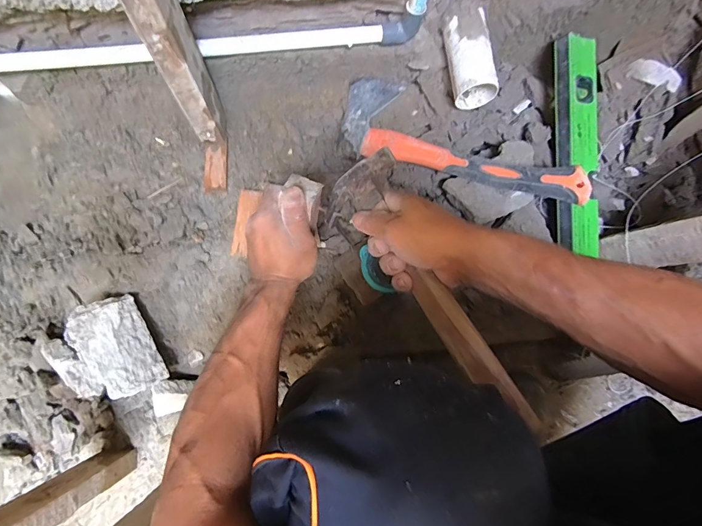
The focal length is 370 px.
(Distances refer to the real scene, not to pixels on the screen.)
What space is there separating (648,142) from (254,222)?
64.3cm

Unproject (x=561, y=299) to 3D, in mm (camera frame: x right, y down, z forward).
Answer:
(171, 30, 319)

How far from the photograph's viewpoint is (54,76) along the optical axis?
0.547 meters

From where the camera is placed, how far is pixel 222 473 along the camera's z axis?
0.258m

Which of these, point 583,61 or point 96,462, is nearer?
point 96,462

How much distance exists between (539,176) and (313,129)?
36.3 centimetres

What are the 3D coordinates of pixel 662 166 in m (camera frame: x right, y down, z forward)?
(0.496, -0.154, 0.644)

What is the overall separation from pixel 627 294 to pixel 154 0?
517 mm

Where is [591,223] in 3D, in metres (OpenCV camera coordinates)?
(0.365, -0.059, 0.603)

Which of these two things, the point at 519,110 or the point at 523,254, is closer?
the point at 523,254

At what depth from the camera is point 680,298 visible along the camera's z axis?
0.285 metres

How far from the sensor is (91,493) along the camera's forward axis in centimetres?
45.3

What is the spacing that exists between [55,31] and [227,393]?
1.843ft

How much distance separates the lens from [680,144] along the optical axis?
26.24 inches

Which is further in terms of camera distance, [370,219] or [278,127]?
[278,127]

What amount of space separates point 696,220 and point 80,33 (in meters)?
0.859

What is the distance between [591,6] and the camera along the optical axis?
1.878 ft

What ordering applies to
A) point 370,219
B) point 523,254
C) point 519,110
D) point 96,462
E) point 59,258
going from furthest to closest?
point 519,110 > point 59,258 > point 96,462 > point 370,219 > point 523,254

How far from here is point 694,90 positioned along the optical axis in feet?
2.111

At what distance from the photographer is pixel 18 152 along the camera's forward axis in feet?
2.032

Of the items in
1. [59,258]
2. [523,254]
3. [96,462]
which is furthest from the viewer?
[59,258]

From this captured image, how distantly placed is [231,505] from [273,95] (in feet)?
1.959

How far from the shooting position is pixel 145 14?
0.393 meters
